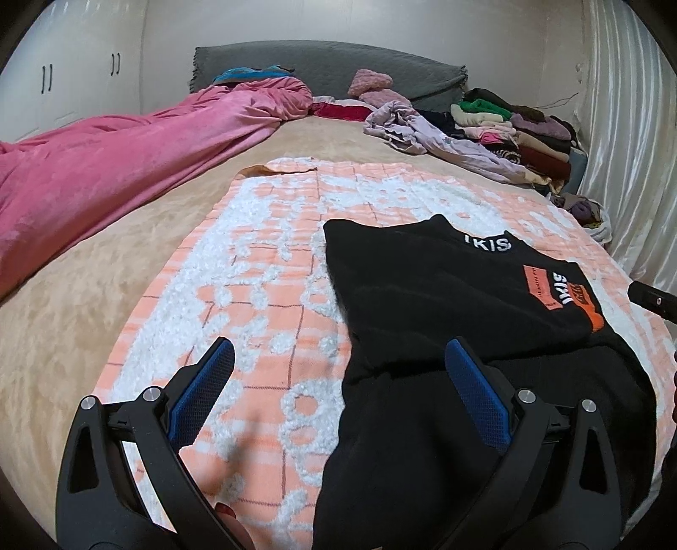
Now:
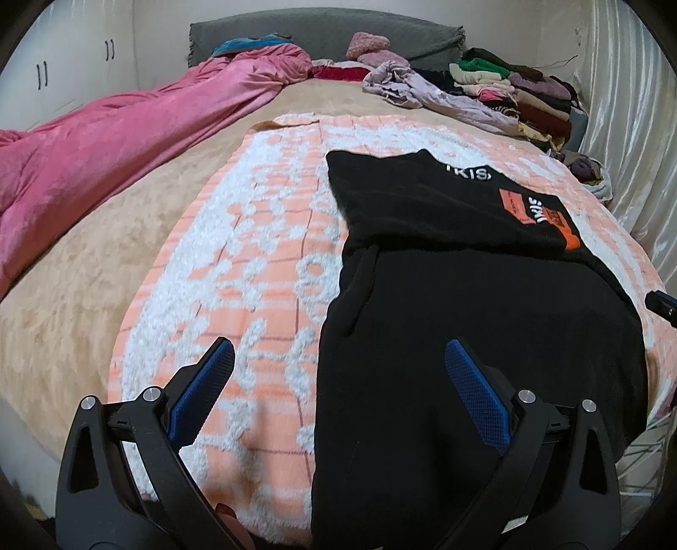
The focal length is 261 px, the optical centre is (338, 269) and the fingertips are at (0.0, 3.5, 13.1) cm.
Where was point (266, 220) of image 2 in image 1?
[243, 314]
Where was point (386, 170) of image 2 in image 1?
[397, 252]
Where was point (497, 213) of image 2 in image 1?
[522, 301]
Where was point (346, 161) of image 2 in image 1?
[349, 237]
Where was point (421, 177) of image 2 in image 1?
[439, 260]
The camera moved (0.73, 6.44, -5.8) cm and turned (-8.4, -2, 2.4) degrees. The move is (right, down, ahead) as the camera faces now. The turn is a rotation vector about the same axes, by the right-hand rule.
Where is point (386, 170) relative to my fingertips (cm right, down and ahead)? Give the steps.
Match in image 1: (397, 252)
Lens distortion: too large to triangulate
Estimated depth ≈ 29.3 cm
Right of the camera ≈ 5.7 cm
Down from the camera ≈ -11.8 cm
Offset = (right, down, depth) - fingertips = (5.7, -11.8, 29.3) - (0.0, 3.5, 13.1) = (5.7, -15.3, 16.2) cm
Would closing now pinch that exact spot? no
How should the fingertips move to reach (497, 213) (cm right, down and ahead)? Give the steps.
Match in image 1: (522, 301)
Lens distortion: too large to triangulate
Estimated depth ≈ 27.5 cm
Right of the camera ≈ 19.8 cm
Down from the camera ≈ -6.9 cm
Offset = (right, down, depth) - fingertips = (19.8, -6.9, 27.5) - (0.0, 3.5, 13.1) = (19.8, -10.4, 14.4) cm
Would closing now pinch that exact spot? no
